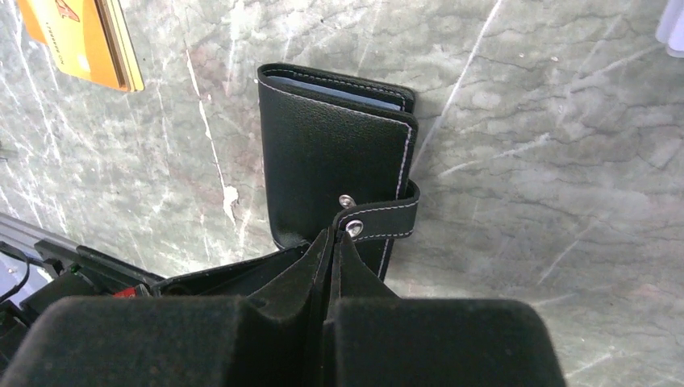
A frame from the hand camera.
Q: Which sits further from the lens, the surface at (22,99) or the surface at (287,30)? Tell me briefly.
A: Farther: the surface at (22,99)
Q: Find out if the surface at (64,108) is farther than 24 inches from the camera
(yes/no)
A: No
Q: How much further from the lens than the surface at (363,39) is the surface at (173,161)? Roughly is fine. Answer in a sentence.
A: I'd say 4 inches.
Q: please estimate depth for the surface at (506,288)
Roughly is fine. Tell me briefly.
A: Roughly 7 inches.
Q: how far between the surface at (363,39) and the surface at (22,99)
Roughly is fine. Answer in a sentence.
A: It comes to 12 inches.
